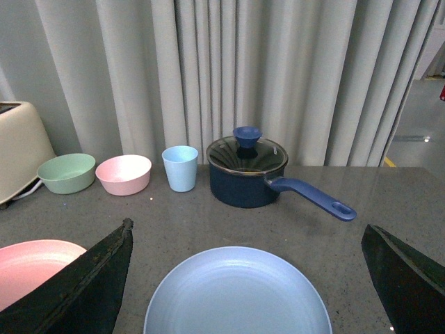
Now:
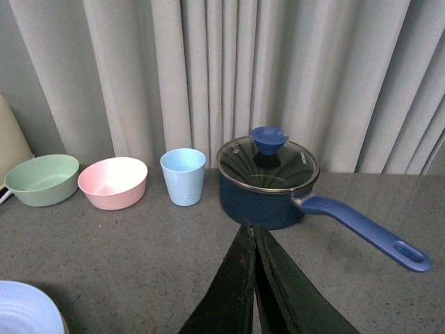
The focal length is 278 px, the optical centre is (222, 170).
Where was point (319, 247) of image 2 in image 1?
[288, 219]
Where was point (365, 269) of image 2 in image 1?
[322, 233]
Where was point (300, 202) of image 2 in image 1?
[270, 182]
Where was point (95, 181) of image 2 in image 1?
[109, 172]
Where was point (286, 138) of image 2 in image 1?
[260, 134]
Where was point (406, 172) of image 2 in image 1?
[367, 165]
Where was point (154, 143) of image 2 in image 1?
[155, 144]
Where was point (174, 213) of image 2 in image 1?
[173, 197]
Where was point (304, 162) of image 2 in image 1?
[276, 153]
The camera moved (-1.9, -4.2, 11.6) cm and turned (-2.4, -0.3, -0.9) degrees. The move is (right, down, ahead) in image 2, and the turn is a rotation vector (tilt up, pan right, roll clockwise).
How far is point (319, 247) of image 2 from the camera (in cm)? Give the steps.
Same point in image 1: (288, 219)
Lens distortion: small
Without the rotation = (288, 219) rotated by (2.4, 0.3, 0.9) degrees = (288, 208)
Parallax in y = 208 - 247 = -39 px
Pixels from centre = 208 - 170 = 38 px
Depth = (focal length * move down - pixels from centre * move ahead) / parallax = (278 * (-4.2) - 38 * 11.6) / (-39) = (-1167.6 - 440.8) / (-39) = -1608.4 / (-39) = 41.2 cm
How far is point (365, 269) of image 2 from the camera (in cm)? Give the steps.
Same point in image 1: (322, 233)
Lens distortion: small
Without the rotation = (322, 233) rotated by (2.4, 0.3, 0.9) degrees = (322, 223)
Parallax in y = 223 - 269 = -46 px
Pixels from centre = 223 - 170 = 53 px
Depth = (focal length * move down - pixels from centre * move ahead) / parallax = (278 * (-4.2) - 53 * 11.6) / (-46) = (-1167.6 - 614.8) / (-46) = -1782.4 / (-46) = 38.7 cm
